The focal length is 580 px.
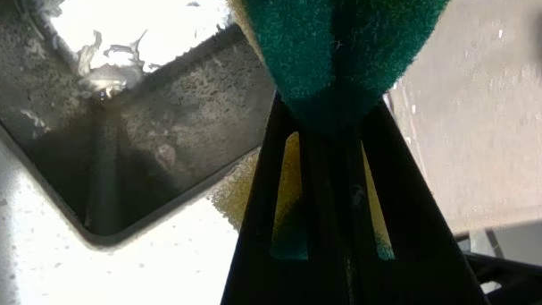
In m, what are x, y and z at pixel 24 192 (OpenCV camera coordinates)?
(-0.135, 0.022, 0.320)

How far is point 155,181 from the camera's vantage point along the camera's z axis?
0.403 m

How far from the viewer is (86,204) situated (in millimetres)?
368

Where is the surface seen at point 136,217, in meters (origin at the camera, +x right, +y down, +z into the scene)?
(-0.083, 0.040, 0.363)

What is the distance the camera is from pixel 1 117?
1.051ft

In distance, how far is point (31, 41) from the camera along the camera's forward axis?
46.7 cm

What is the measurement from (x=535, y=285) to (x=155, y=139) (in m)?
0.382

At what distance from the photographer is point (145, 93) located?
53.4 centimetres

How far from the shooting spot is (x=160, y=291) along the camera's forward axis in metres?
0.367

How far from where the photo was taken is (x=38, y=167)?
32.6 centimetres

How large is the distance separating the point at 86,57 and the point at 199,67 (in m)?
0.100

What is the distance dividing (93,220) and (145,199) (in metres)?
0.035

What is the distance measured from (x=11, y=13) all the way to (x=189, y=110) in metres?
0.165

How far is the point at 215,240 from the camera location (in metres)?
0.365

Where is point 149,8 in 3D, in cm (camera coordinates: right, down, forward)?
(-10.9, -12.9, 51.3)

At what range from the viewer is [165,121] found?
0.521 m

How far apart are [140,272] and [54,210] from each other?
6.4 cm
